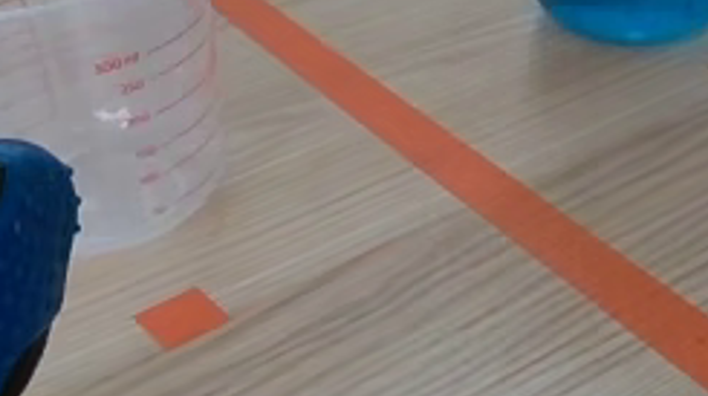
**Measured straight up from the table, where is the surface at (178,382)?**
about 0.0 centimetres

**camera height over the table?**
about 19.8 centimetres

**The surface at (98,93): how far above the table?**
about 5.9 centimetres

